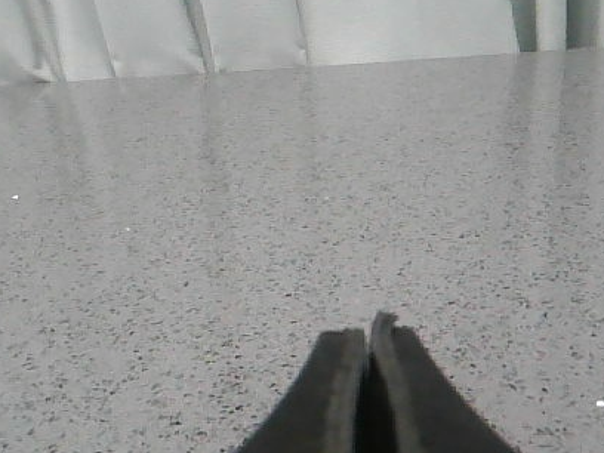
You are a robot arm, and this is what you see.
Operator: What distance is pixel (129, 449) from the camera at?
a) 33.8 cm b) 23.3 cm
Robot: b
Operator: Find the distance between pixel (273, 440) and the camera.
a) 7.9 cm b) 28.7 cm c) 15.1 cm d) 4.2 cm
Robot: a
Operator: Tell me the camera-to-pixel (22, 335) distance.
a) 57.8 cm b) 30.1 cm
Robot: b
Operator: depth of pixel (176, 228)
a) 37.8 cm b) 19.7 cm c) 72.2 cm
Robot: a
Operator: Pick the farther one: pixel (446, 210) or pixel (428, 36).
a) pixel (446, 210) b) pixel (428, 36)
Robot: b
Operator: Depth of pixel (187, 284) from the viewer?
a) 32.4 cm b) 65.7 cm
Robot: a
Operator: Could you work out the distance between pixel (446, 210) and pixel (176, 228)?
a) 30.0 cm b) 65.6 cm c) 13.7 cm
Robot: c
